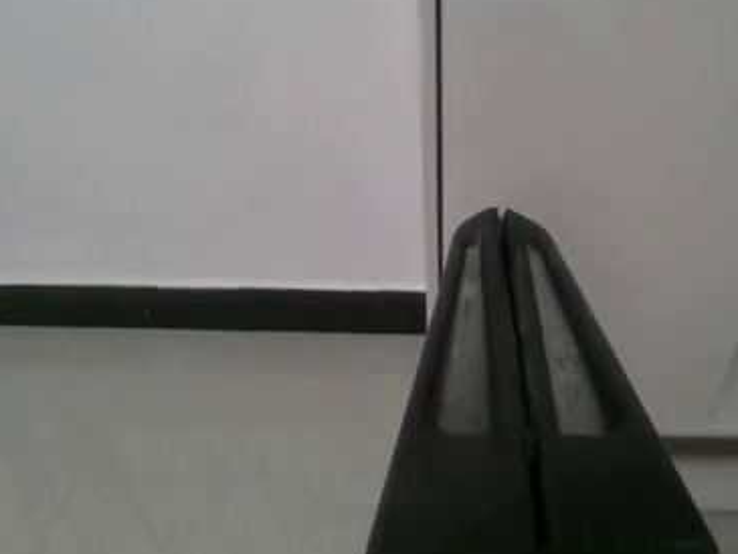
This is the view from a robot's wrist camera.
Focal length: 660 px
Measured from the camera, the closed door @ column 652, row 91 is 369 mm away.
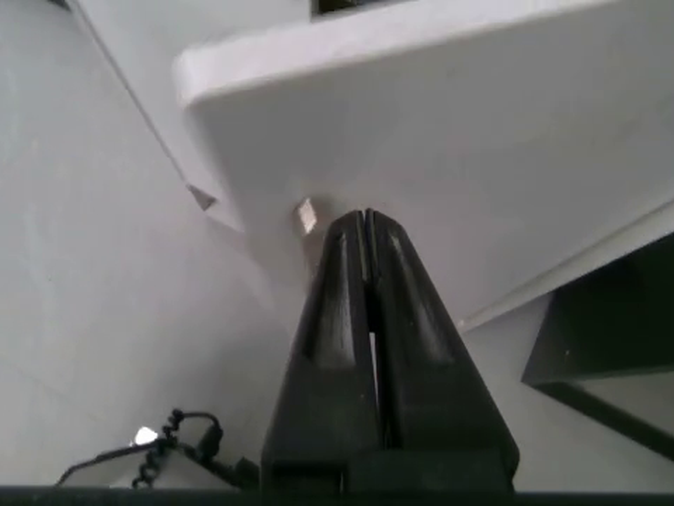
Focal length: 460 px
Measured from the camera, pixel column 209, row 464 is 857 mm away.
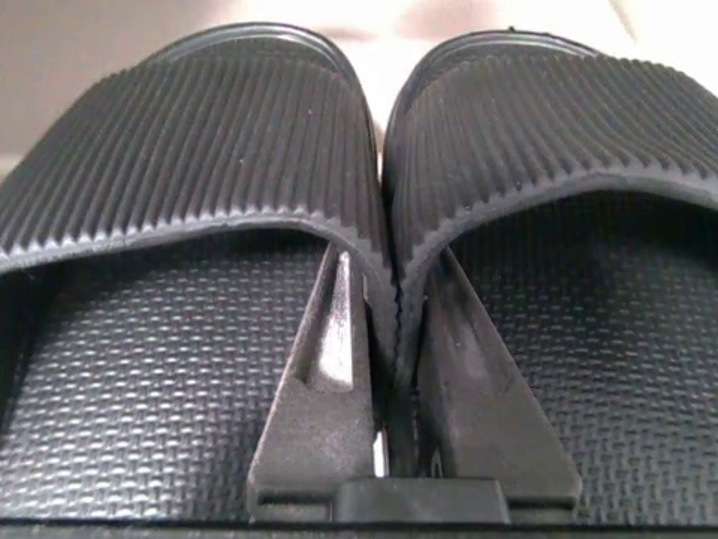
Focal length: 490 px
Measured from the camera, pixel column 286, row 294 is 218 mm away.
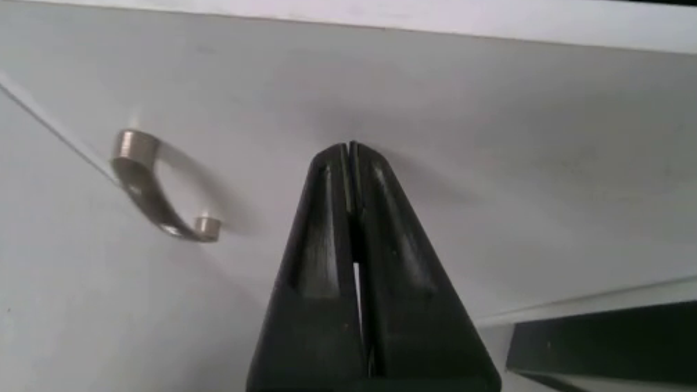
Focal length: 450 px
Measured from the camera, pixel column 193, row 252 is 972 mm away.
